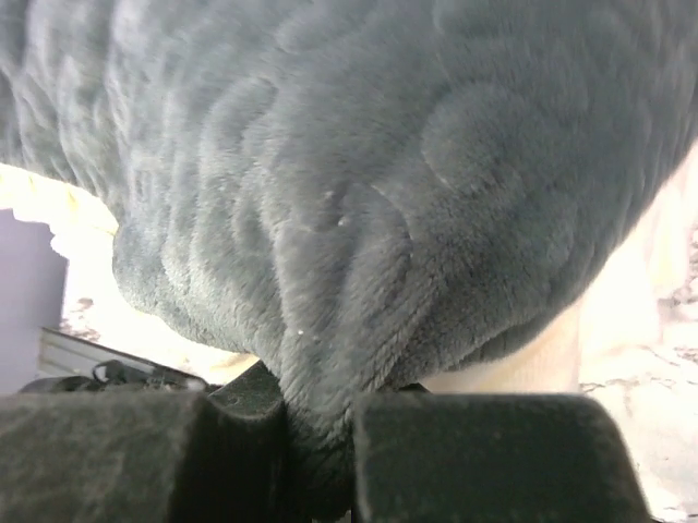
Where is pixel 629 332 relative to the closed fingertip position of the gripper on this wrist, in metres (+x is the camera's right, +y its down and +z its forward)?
(0.200, 0.030, 0.145)

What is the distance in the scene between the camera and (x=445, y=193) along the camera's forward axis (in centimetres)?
8.9

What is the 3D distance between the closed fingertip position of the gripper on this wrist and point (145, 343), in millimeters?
493

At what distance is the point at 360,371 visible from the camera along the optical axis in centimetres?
7.7

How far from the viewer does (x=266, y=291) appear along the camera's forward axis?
0.093 metres

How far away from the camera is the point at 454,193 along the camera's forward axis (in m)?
0.089

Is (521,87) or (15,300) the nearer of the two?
(521,87)

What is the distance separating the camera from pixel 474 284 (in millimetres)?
88

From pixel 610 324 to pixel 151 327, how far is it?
0.511m

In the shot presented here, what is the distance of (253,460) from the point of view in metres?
0.047

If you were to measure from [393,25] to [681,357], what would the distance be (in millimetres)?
304

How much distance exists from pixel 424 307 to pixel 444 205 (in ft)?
0.072

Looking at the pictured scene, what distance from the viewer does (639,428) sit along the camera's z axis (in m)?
0.290

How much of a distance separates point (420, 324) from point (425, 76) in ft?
0.175

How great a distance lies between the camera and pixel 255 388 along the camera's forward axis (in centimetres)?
8.1

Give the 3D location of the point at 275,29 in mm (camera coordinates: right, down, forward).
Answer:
(-18, -57, 104)

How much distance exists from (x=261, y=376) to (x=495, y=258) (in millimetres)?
54

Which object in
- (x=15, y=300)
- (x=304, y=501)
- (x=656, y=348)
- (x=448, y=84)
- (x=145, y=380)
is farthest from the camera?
(x=15, y=300)

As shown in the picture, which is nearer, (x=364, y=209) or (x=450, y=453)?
(x=450, y=453)

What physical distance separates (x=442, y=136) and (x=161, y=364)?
0.539 meters

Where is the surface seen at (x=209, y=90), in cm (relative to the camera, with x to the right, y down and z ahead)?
(-3.7, -4.5, 11.2)

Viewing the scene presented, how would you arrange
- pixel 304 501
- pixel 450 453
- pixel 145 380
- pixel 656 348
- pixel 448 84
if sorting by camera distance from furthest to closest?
1. pixel 145 380
2. pixel 656 348
3. pixel 448 84
4. pixel 304 501
5. pixel 450 453

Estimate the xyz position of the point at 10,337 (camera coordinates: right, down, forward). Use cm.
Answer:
(-52.0, 11.2, 64.7)

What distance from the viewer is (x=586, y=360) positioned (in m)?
0.309

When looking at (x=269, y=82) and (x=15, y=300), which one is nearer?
(x=269, y=82)

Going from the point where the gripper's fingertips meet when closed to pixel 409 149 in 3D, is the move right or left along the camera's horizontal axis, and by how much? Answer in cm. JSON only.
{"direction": "right", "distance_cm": 1.9}

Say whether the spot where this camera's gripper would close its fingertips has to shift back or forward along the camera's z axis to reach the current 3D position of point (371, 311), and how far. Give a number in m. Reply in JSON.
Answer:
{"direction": "back", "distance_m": 0.069}
